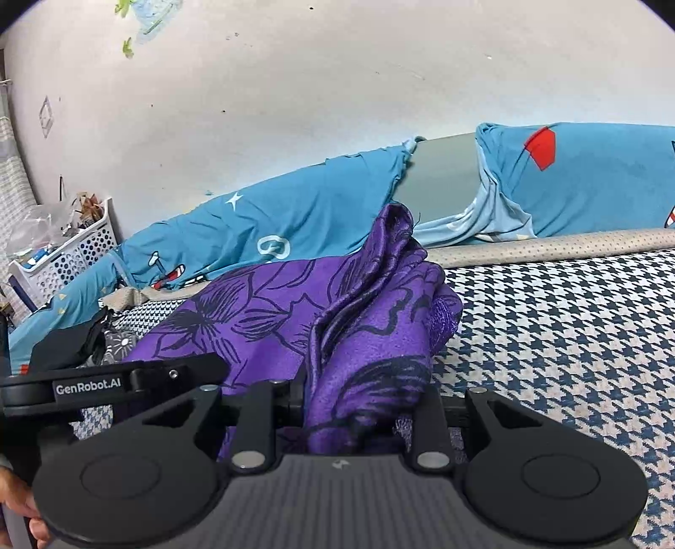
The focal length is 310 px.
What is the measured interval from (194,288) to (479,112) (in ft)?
2.194

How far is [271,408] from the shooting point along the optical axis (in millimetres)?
77

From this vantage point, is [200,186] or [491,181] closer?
[491,181]

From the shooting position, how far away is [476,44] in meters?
0.347

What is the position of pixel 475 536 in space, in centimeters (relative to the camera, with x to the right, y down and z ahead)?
(2.1, 3.9, 3.5)

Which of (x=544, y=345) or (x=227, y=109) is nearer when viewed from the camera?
(x=544, y=345)

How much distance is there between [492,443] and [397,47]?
0.556 m

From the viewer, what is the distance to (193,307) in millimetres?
203

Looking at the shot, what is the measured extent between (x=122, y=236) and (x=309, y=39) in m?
0.887

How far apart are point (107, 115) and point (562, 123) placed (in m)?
1.127

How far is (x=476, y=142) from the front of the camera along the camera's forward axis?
381 mm

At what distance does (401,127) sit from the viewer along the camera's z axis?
1.553 ft

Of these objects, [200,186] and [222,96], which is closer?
[222,96]

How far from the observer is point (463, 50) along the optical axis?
0.361 m

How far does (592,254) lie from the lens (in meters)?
0.323

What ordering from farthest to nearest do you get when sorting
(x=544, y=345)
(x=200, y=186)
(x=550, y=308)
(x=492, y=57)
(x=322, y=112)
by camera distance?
1. (x=200, y=186)
2. (x=322, y=112)
3. (x=492, y=57)
4. (x=550, y=308)
5. (x=544, y=345)

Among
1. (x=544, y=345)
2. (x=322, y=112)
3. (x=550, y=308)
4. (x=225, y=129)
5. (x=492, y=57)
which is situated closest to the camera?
(x=544, y=345)

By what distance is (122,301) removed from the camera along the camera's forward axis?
0.733 m

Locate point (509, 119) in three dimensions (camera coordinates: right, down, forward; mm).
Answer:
(274, -279, 396)

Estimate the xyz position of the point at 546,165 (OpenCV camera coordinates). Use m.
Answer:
(0.289, -0.177, 0.343)

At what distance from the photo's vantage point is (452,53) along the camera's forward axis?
1.219 ft

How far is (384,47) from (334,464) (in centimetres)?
56.7

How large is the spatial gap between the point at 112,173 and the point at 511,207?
1076mm
